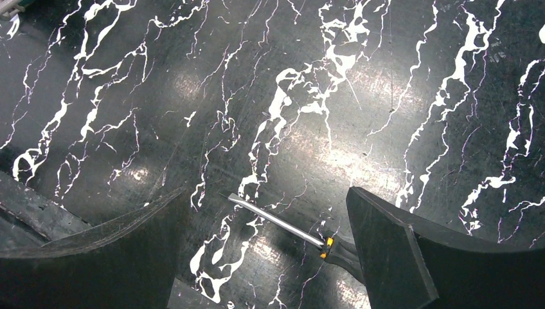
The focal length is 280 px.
1. What left-right shift would put the TCP in line with the screwdriver, in cm? Return JSON. Positive means right.
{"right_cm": 5.8}
2. Let me know the depth of the screwdriver. I need it in cm. Return JSON.
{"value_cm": 21.6}
